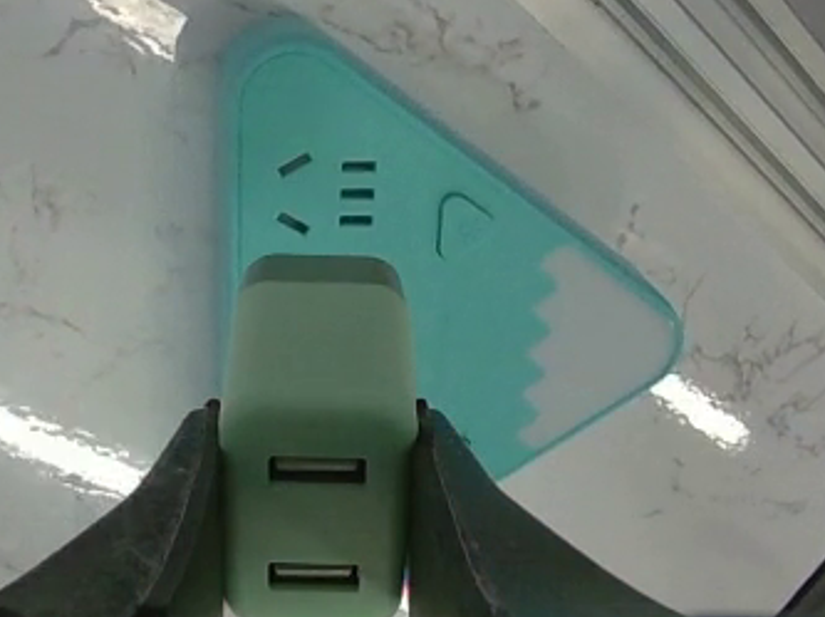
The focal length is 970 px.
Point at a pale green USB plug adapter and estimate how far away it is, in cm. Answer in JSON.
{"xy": [318, 397], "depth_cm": 12.8}
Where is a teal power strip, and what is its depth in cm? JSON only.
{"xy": [538, 330], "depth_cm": 23.8}
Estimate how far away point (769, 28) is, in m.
0.338
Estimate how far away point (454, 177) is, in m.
0.219
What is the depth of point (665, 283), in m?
0.307
